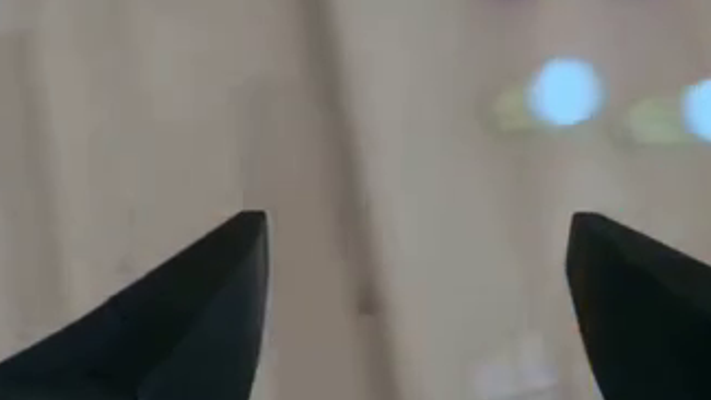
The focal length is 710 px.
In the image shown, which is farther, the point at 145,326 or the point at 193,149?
the point at 193,149

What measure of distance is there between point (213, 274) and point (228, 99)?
29.4 cm

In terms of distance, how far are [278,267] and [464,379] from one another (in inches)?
4.19

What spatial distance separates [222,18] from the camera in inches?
14.44

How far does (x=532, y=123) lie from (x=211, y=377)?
286 millimetres

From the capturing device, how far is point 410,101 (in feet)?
1.103

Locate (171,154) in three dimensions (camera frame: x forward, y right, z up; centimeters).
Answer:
(36.5, -9.4, 2.4)

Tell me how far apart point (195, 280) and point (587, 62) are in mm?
306

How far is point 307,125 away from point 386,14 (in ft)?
0.245

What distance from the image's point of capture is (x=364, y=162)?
334 mm

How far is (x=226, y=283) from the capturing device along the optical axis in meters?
0.084

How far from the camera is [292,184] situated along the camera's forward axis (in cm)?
37.3

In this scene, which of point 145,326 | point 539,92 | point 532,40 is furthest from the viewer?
point 532,40

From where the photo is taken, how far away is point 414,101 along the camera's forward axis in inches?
13.24

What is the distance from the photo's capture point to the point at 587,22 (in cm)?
34.8

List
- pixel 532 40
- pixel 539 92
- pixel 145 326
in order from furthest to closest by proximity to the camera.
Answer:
1. pixel 532 40
2. pixel 539 92
3. pixel 145 326

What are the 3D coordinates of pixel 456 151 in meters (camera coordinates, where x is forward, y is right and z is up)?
(0.339, 0.047, 0.023)

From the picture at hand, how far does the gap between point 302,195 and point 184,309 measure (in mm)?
299

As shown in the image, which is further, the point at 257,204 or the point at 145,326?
the point at 257,204

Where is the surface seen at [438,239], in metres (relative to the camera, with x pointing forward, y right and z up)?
(0.339, 0.039, -0.018)

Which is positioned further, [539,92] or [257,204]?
[257,204]

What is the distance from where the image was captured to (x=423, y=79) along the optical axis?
0.337 m

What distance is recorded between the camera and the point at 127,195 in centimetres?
36.2
